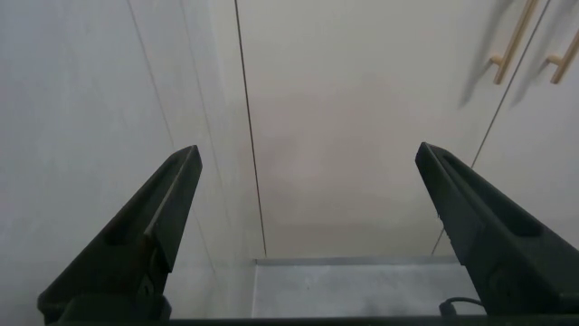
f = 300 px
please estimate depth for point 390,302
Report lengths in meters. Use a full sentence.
The depth of point 390,302 is 0.745 meters.
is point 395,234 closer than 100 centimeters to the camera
yes
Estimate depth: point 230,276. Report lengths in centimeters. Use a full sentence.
Along the camera's viewing axis, point 230,276 is 52.0 centimeters out.
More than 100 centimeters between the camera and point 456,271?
no
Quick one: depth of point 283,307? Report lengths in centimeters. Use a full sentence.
Seen from the camera, point 283,307 lies at a depth of 73.0 centimeters.
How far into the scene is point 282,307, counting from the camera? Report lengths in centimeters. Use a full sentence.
Point 282,307 lies at roughly 73.0 centimeters from the camera.
